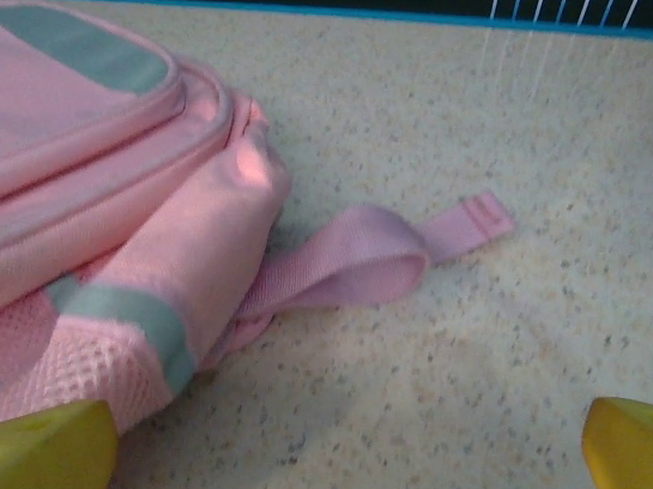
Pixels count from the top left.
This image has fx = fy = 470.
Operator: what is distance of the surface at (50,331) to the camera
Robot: 13.7 cm.
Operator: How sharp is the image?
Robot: Slightly soft and grainy
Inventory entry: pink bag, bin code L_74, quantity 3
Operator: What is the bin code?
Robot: L_74
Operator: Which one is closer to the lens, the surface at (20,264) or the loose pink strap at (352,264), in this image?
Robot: The surface at (20,264).
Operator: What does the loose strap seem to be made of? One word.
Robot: Fabric
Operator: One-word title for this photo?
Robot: Backpack
